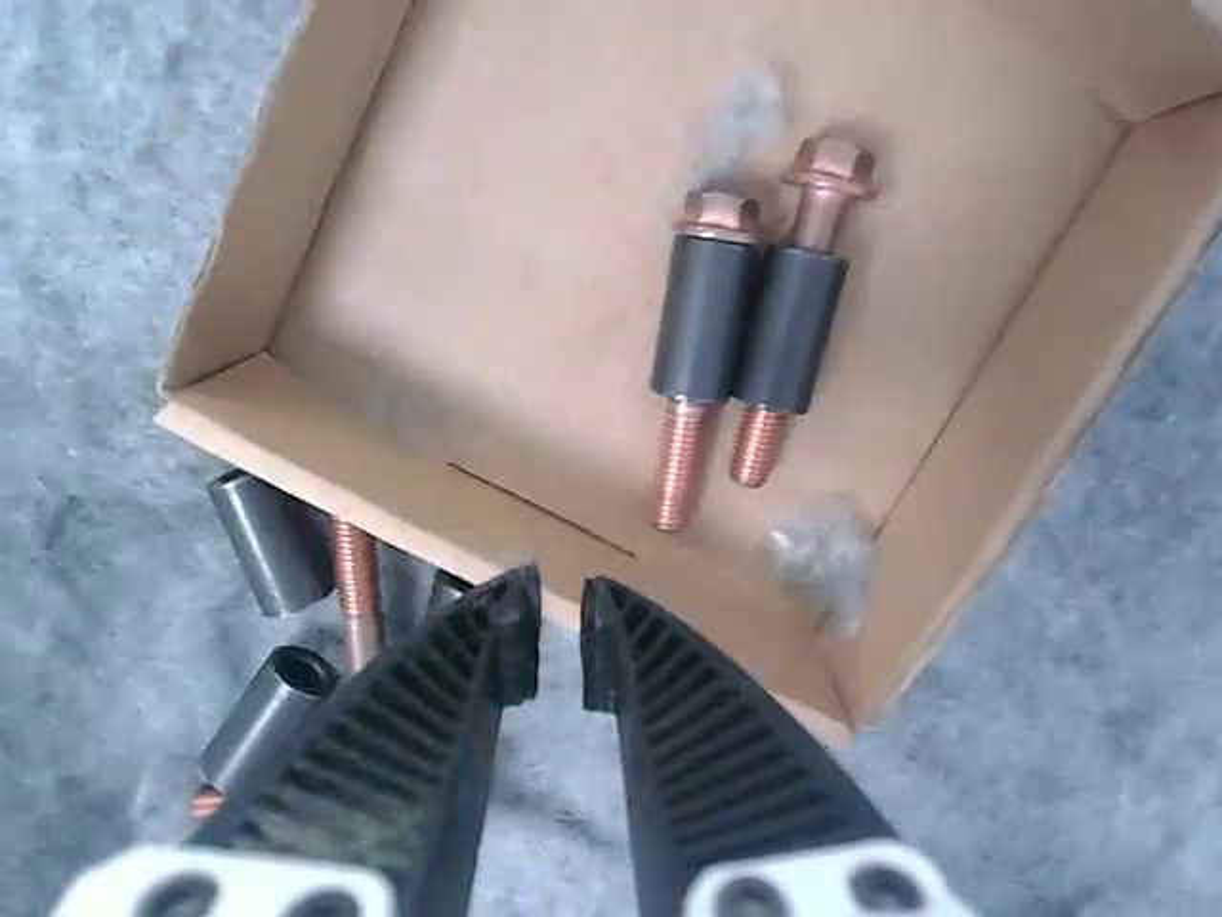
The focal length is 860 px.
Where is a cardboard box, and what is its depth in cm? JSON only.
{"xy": [422, 316], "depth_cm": 19.8}
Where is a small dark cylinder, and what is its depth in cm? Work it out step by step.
Location: (791, 323)
Edges: (770, 410), (809, 250)
Span in the image = sqrt((809 - 770)**2 + (410 - 250)**2) = 165 px
Physical span ~ 3.5 cm
Distance from the camera = focal length * physical span / span in the image = 860 * 3.5 / 165 = 18.2 cm
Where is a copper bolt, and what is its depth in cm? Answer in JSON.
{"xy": [354, 545], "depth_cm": 19.1}
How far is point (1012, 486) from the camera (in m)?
0.175
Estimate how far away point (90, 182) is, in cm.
19.2
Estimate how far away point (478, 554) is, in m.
0.179
